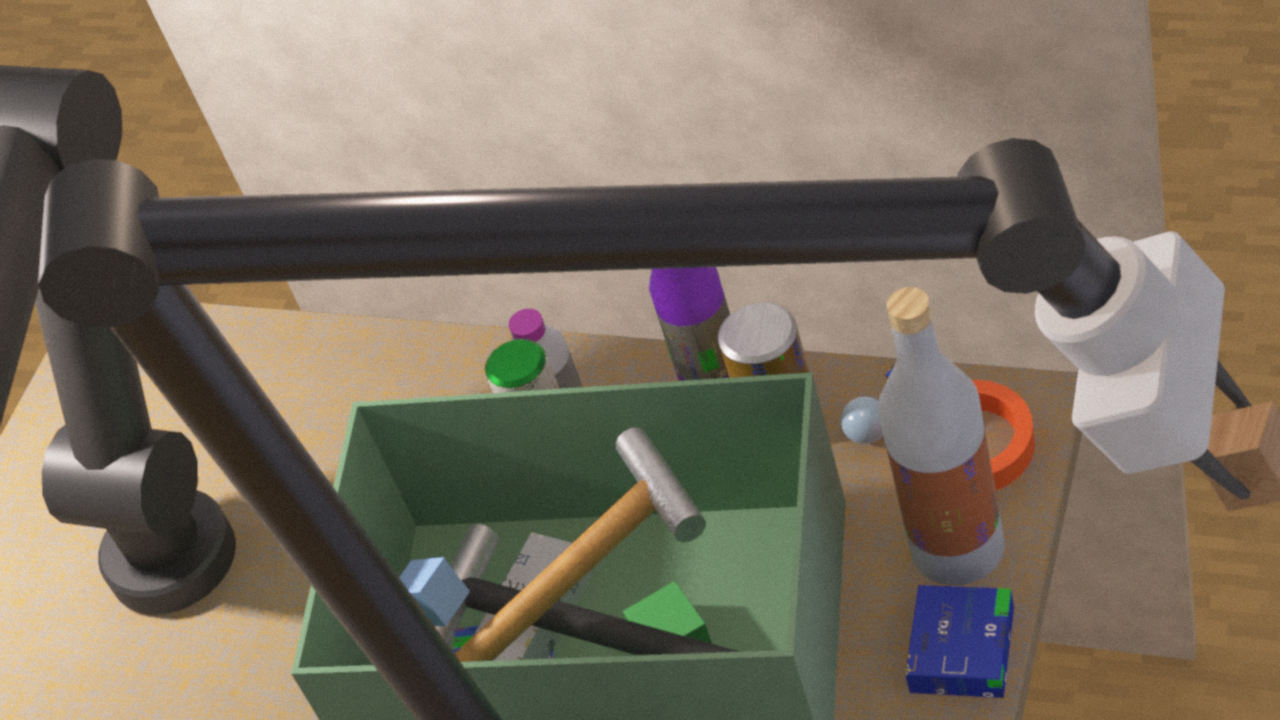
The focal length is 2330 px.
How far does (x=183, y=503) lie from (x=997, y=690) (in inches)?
27.58

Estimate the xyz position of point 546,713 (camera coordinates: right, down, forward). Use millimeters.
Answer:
(-70, 265, 1748)

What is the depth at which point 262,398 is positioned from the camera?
1281 mm

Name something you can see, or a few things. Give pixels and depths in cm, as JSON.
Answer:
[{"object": "hammer", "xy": [595, 544], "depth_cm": 179.8}, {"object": "cube", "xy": [1248, 453], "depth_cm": 139.7}]

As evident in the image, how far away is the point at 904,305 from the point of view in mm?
1666

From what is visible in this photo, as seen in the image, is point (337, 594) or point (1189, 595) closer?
point (337, 594)

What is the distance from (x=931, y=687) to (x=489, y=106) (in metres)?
0.870

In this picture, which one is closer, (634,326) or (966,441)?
(966,441)

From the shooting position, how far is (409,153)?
8.157ft

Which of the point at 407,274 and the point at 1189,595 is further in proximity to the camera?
the point at 1189,595

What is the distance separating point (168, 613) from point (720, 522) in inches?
19.28

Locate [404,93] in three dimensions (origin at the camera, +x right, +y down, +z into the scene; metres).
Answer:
(-0.243, -0.275, 2.412)

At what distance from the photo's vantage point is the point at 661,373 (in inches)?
81.88

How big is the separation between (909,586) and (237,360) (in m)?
0.774

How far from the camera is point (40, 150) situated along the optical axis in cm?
176.8

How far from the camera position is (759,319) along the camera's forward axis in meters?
1.930

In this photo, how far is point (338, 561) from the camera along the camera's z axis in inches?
53.73

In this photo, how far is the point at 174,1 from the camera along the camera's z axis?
240.0cm
